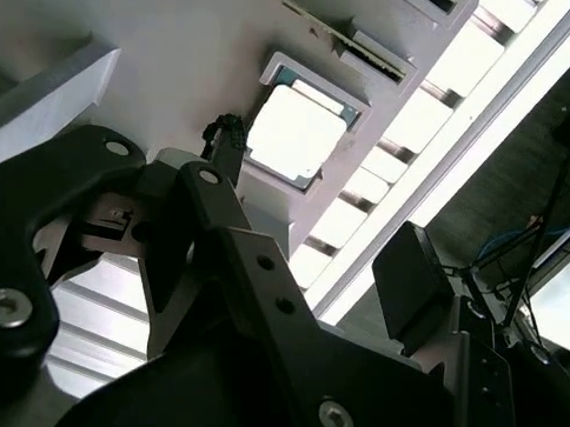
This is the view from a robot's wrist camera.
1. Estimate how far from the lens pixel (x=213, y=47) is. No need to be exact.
24 cm, roughly.
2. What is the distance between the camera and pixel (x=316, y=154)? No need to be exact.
That's 25 cm.
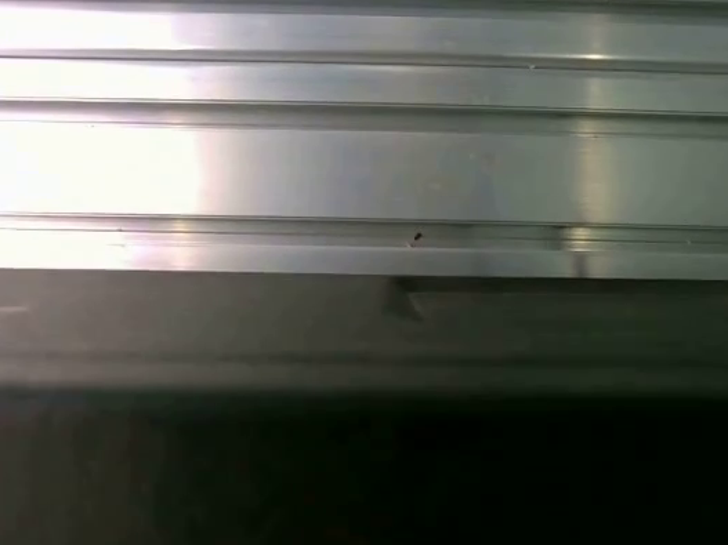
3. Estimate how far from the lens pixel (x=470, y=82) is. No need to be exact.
20 cm, roughly.
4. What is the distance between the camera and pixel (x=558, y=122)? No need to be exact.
That's 20 cm.
